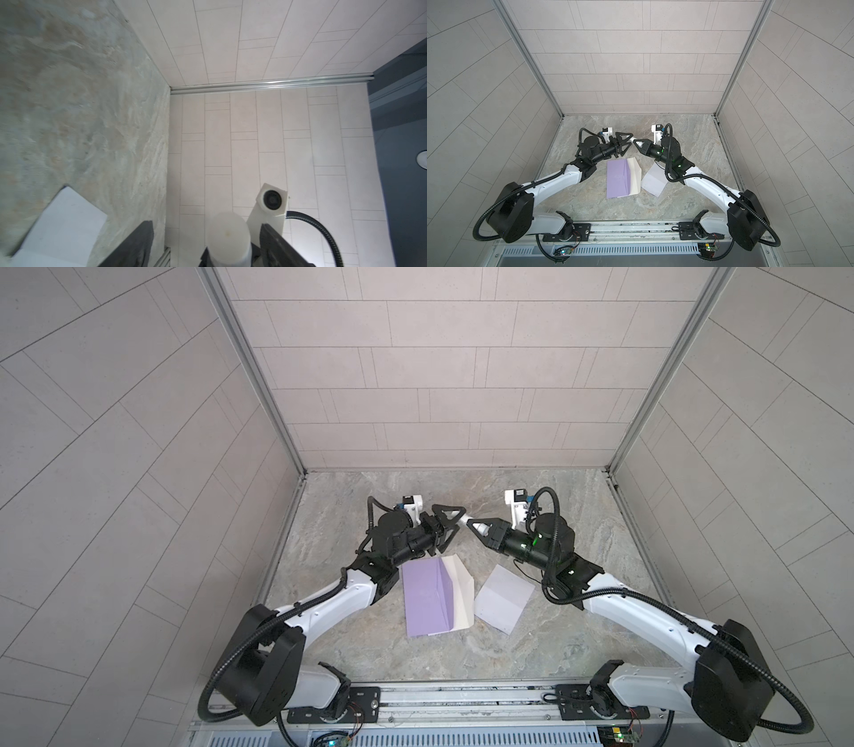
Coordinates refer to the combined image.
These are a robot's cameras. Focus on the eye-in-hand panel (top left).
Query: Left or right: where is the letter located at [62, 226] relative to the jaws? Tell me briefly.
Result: Left, I think.
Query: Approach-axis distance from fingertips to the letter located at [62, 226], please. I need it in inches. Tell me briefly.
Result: 4.0 inches ahead.
